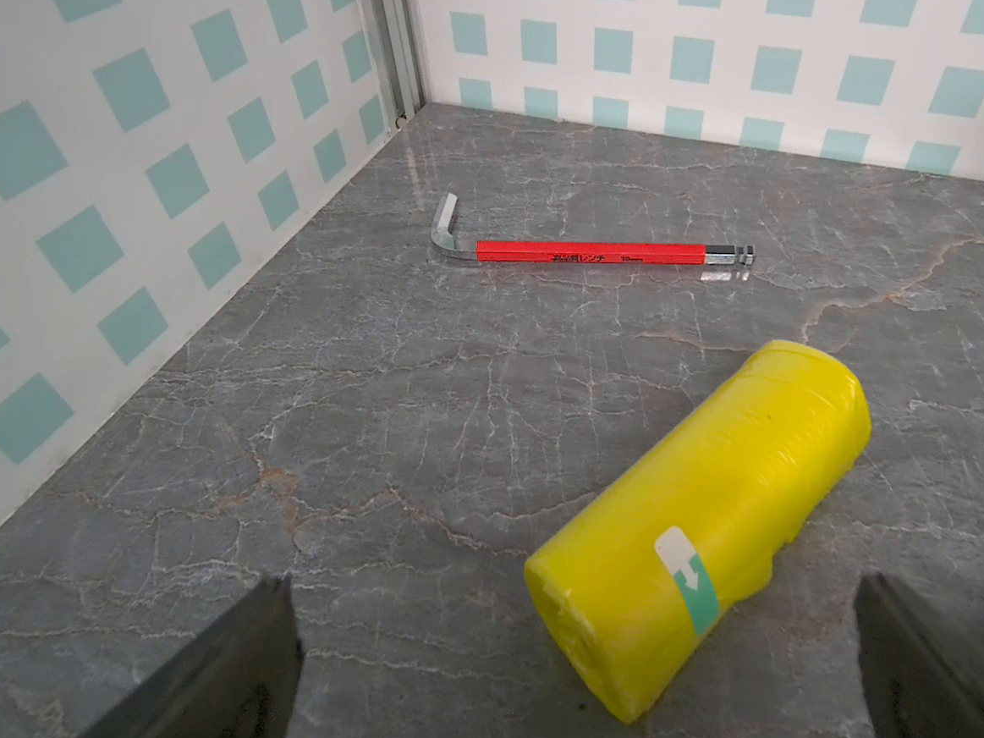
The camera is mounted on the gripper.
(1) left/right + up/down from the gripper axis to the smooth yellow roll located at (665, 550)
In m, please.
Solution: right 0.028 m, then down 0.045 m
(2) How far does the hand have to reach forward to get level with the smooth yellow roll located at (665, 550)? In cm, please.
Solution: about 5.1 cm
